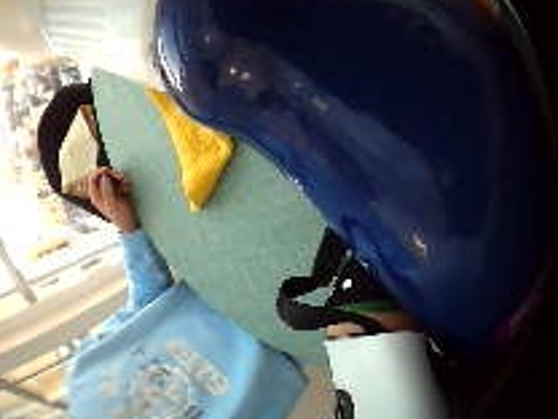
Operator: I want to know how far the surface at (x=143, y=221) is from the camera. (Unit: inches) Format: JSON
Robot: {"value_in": 14.2}
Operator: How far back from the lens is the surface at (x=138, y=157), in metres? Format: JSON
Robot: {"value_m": 0.295}
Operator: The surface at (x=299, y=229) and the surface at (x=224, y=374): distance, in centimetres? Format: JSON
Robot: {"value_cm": 30.7}
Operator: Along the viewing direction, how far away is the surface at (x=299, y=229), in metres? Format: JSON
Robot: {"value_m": 0.226}
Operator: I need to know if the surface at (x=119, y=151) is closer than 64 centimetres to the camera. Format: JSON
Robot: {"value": true}
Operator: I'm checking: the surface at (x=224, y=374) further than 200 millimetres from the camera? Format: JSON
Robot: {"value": true}
